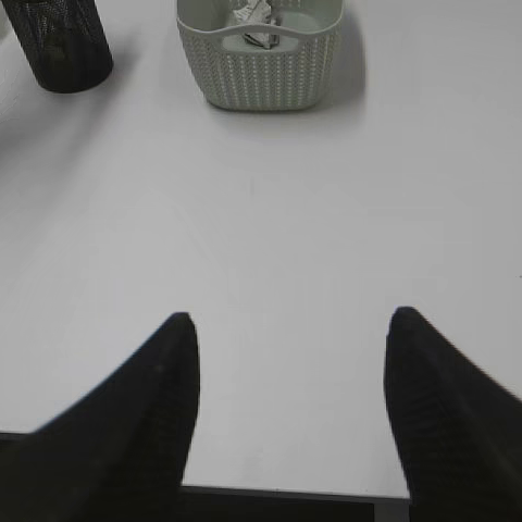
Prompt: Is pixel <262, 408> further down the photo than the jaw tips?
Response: yes

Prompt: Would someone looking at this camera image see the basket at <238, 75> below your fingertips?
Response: no

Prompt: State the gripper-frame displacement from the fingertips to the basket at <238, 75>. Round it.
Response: 2 inches left; 0 inches up; 15 inches forward

